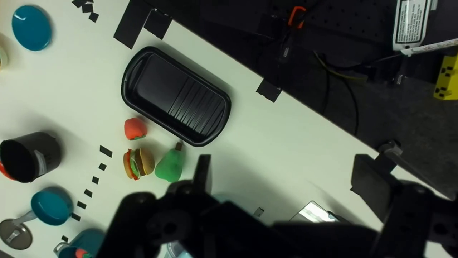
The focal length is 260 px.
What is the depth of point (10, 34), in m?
0.65
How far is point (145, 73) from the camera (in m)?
0.63
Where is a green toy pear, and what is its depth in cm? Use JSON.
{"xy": [170, 165], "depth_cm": 63.8}
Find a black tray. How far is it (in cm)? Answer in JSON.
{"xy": [175, 96], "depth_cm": 64.0}
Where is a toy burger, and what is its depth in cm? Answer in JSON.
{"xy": [139, 163], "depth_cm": 64.9}
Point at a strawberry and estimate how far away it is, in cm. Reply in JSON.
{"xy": [135, 128], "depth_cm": 63.9}
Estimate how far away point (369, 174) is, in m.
0.14
